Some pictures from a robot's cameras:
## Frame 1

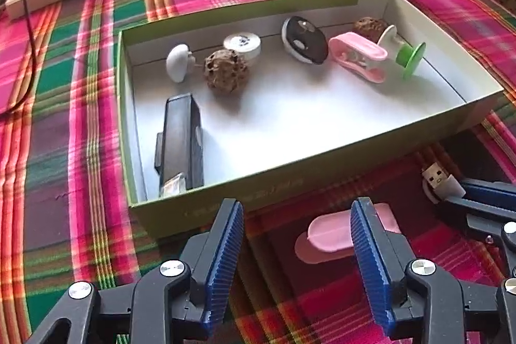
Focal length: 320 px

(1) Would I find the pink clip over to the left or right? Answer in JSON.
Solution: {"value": "right"}
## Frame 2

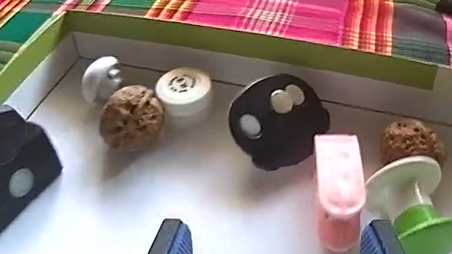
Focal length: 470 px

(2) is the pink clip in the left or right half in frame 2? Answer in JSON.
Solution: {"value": "right"}
